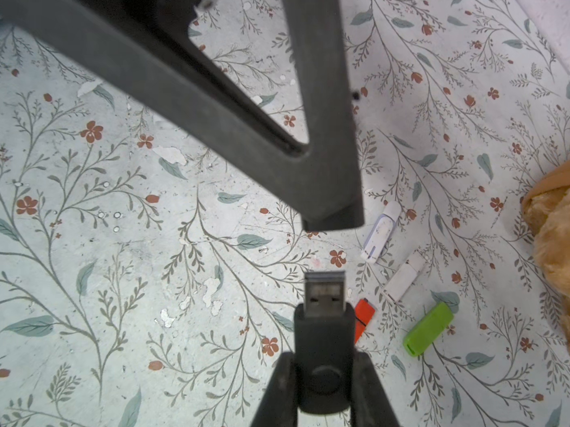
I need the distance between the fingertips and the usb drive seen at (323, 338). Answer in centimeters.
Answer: 1.5
